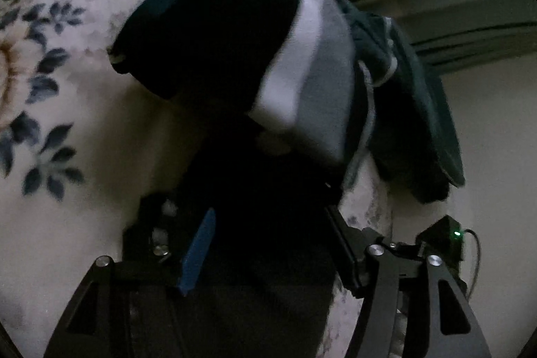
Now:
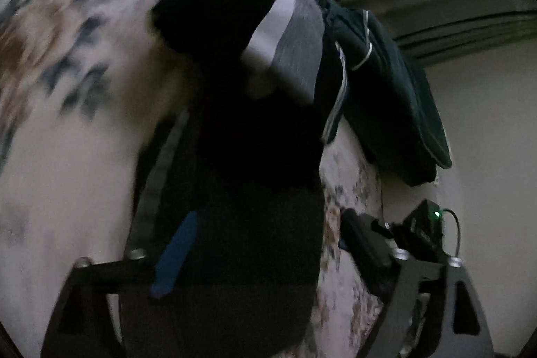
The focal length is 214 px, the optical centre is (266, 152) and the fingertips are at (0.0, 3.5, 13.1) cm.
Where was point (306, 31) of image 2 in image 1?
[333, 59]
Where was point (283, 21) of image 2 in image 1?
[304, 51]
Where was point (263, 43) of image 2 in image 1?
[281, 90]
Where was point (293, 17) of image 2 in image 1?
[317, 43]
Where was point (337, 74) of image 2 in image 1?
[362, 105]
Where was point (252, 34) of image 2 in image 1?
[265, 76]
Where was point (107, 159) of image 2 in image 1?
[87, 250]
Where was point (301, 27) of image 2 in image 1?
[327, 54]
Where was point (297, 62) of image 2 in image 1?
[323, 108]
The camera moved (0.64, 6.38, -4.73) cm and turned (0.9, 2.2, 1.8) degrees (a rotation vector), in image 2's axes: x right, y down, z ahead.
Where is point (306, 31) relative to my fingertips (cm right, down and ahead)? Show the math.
Match in image 1: (333, 59)
Lens distortion: too large to triangulate
Depth: about 22.8 cm
Right of the camera: about 5.0 cm
Down from the camera: about -14.8 cm
Offset = (right, down, depth) - fingertips = (5.0, -14.8, 22.8) - (0.0, 3.5, 13.1) = (5.0, -18.3, 9.7) cm
Would the fingertips close on that exact spot? no
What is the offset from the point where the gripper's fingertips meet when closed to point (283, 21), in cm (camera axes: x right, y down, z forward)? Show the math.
Match in image 1: (304, 51)
Lens distortion: too large to triangulate
Depth: about 19.3 cm
Right of the camera: about 1.8 cm
Down from the camera: about -13.7 cm
Offset = (right, down, depth) - fingertips = (1.8, -13.7, 19.3) - (0.0, 3.5, 13.1) = (1.8, -17.2, 6.2) cm
Would the fingertips close on that exact spot? no
